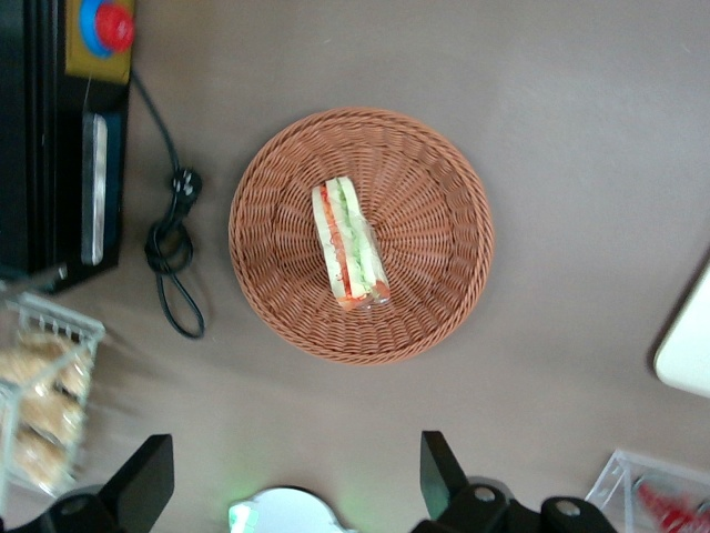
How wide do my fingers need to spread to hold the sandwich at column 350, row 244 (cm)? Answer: That'd be about 5.4 cm.
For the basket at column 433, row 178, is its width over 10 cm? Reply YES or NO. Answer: YES
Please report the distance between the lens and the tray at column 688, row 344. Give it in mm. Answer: About 528 mm from the camera.
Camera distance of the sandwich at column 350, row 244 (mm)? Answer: Approximately 436 mm.
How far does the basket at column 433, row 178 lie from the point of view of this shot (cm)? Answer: Roughly 49.0 cm.
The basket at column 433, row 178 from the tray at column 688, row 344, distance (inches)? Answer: Somewhere around 15.0 in.
